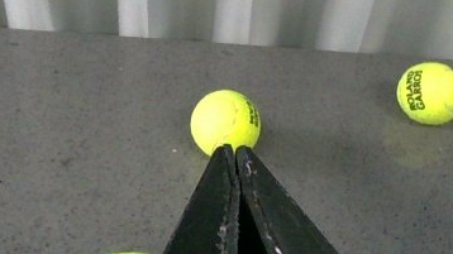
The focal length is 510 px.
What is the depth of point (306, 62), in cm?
67.5
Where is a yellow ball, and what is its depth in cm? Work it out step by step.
Pixel: (430, 91)
Edges: (431, 62), (431, 124)
Size in pixels = 124 - 62 = 62 px
True size ~ 6.8 cm
Depth = focal length * true size / size in pixels = 510 * 6.8 / 62 = 55.9 cm
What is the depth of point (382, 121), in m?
0.57
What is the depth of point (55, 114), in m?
0.55
